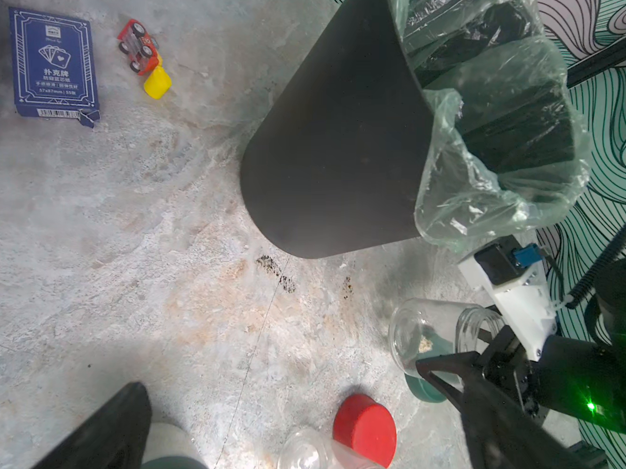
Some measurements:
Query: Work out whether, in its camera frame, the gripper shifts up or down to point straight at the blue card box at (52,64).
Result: up
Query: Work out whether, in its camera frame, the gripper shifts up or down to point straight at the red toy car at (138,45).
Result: up
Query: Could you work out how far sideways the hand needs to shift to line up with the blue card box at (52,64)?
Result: 225 millimetres to the left
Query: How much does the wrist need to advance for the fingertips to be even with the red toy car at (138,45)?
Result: around 297 millimetres
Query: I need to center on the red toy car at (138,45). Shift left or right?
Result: left
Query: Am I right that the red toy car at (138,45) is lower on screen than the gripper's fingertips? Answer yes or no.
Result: no
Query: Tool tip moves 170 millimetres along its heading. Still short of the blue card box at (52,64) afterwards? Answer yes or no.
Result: yes
